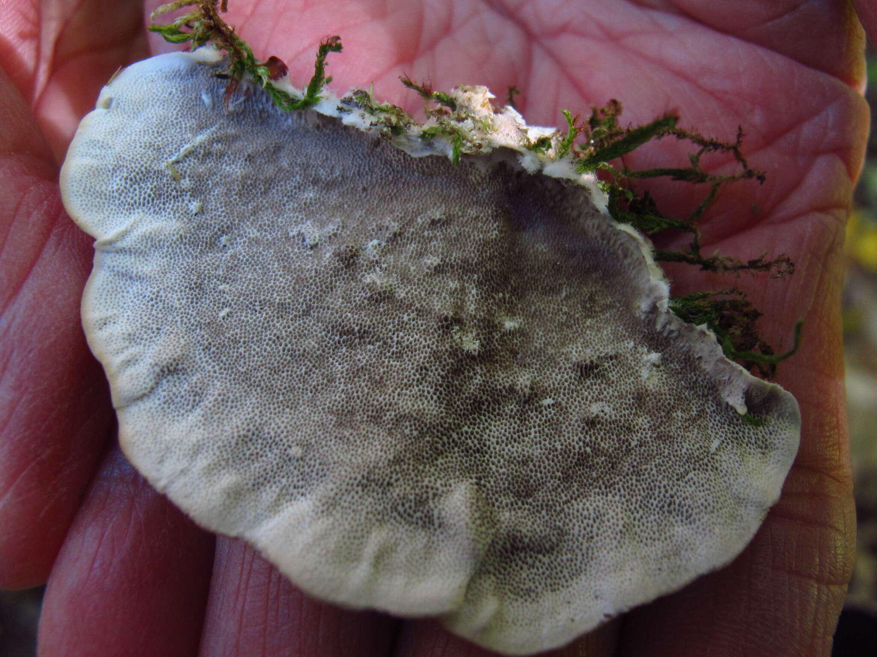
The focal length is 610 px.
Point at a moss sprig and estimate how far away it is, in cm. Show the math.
Location: (734, 327)
Edges: (671, 298), (785, 359)
Apparent size = √((785 - 671)² + (359 - 298)²) = 129 px
Real size ≈ 1.5 cm
Depth = focal length · real size / apparent size = 610 · 1.5 / 129 = 7.1 cm
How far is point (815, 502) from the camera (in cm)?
8.0
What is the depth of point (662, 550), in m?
0.06
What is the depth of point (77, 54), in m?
0.10
